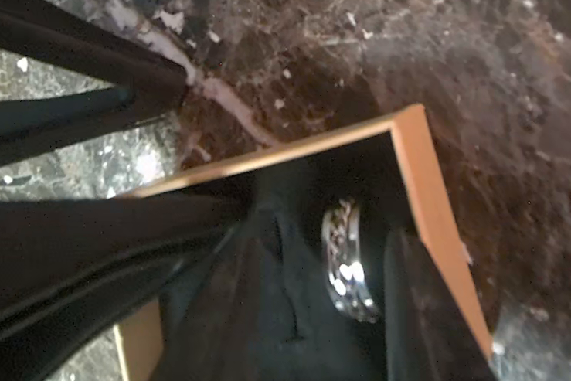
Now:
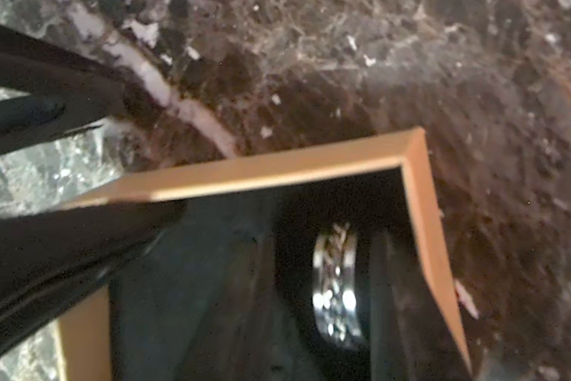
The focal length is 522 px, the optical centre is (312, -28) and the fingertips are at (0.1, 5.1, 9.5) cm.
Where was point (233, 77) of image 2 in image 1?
[249, 56]
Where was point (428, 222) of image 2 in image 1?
[422, 184]
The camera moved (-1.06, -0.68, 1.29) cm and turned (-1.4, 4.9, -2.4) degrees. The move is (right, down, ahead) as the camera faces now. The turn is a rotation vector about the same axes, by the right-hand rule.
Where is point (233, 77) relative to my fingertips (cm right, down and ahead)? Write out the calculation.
Same point in image 1: (249, 56)
Lens distortion: small
Without the rotation = (249, 56) rotated by (1.4, -4.9, 2.4) degrees = (200, 40)
Shift in y = 40 - 77 = -37 px
Pixels from centre = 40 - (-28) = 68 px
Depth = (focal length × move down - pixels from centre × move ahead) / shift = (522 × (-0.68) - 68 × 1.29) / (-37) = (-354.96 - 87.72) / (-37) = -442.68 / (-37) = 12.0 cm
Right of the camera = (x - centre x) × depth / focal length = (233 - 312) × 12.0 / 522 = -1.8 cm
Down from the camera = (y - centre y) × depth / focal length = (77 - (-28)) × 12.0 / 522 = 2.4 cm
Offset = (right, down, depth) - fingertips = (-1.8, 2.4, 12.0) - (0.1, 5.1, 9.5) = (-1.9, -2.7, 2.5) cm
Between the fingers? no
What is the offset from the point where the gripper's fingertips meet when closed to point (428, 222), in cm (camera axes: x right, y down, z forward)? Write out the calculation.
Same point in image 1: (422, 184)
Lens distortion: small
Without the rotation = (422, 184) rotated by (1.4, -4.9, 2.4) degrees = (367, 170)
Shift in x = 367 - 428 = -61 px
Pixels from centre = 367 - 312 = 55 px
Depth = (focal length × move right - pixels from centre × move ahead) / shift = (522 × (-1.06) - 55 × 1.29) / (-61) = (-553.32 - 70.95) / (-61) = -624.27 / (-61) = 10.2 cm
Right of the camera ≈ 2.3 cm
Down from the camera ≈ 4.6 cm
Offset = (right, down, depth) - fingertips = (2.3, 4.6, 10.2) - (0.1, 5.1, 9.5) = (2.2, -0.5, 0.7) cm
Between the fingers? maybe
